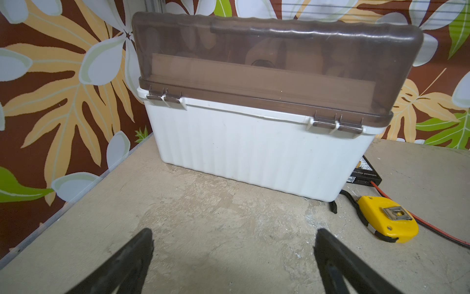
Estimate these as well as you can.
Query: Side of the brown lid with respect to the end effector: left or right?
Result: Right.
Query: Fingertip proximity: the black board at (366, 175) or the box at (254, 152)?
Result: The box.
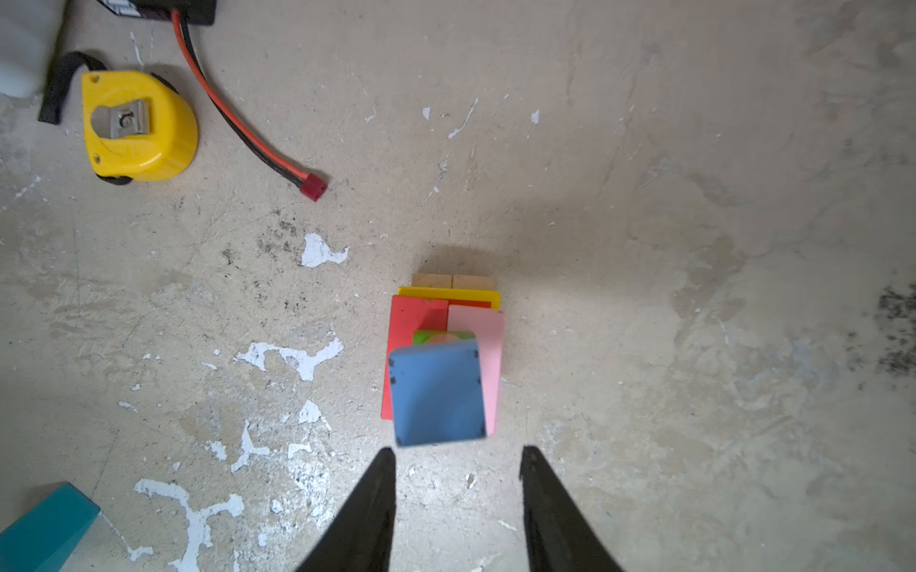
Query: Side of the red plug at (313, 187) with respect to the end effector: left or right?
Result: Left.
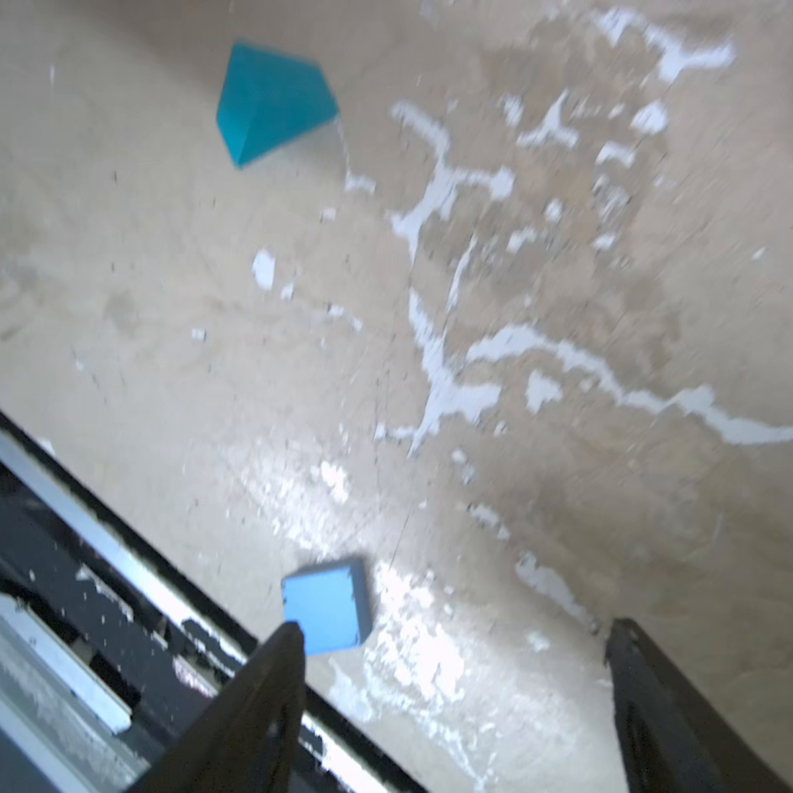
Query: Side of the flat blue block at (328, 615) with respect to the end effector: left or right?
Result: Left.
